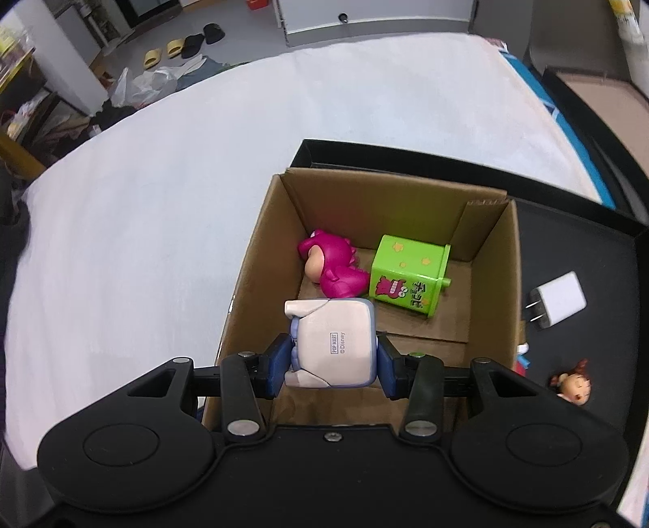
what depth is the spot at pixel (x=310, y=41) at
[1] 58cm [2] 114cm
[2] 114cm

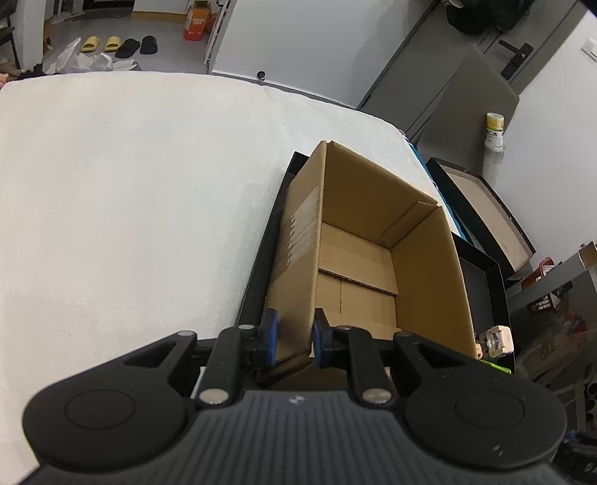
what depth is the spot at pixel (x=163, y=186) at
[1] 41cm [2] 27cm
[2] 27cm

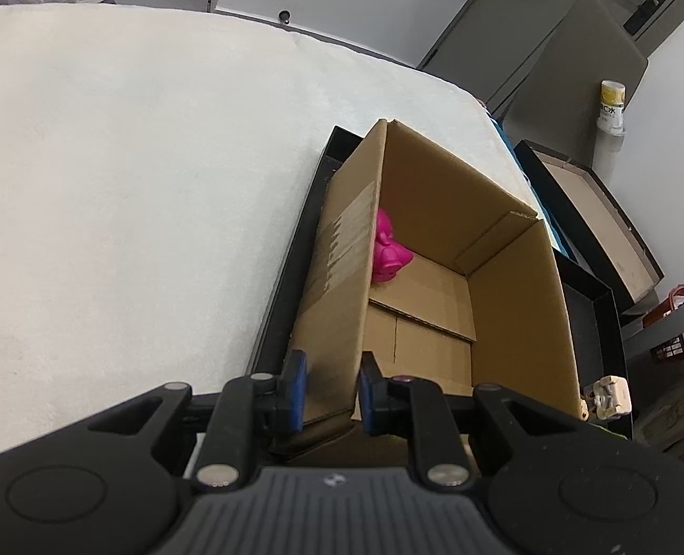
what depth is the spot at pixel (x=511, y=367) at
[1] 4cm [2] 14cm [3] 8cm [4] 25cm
[4] 25cm

